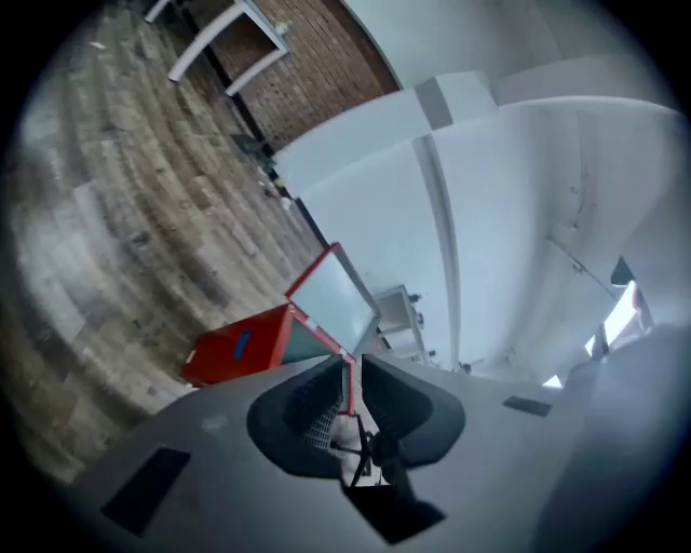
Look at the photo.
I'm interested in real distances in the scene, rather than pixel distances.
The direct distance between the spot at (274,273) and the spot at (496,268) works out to two hundred thirty-six centimetres.
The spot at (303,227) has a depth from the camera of one hundred sixty-three centimetres.
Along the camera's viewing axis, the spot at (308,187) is one hundred thirty-eight centimetres out.
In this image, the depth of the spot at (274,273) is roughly one hundred ten centimetres.
